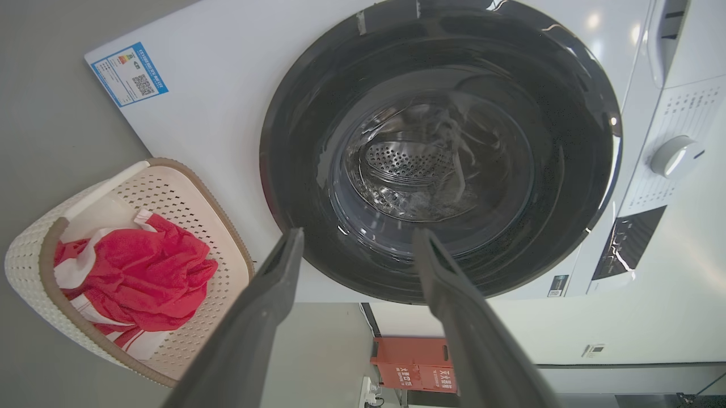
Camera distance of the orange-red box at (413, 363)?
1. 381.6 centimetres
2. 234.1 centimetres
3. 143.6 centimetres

3. 143.6 centimetres

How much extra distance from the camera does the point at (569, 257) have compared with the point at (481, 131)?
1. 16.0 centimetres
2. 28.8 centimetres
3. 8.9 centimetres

3. 8.9 centimetres

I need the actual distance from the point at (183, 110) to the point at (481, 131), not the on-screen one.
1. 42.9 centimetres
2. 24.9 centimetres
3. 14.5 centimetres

1. 42.9 centimetres

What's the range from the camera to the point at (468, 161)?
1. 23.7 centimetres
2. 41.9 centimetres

2. 41.9 centimetres

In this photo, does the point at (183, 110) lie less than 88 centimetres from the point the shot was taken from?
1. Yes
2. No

1. Yes

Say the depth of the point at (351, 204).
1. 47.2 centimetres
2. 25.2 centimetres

1. 47.2 centimetres

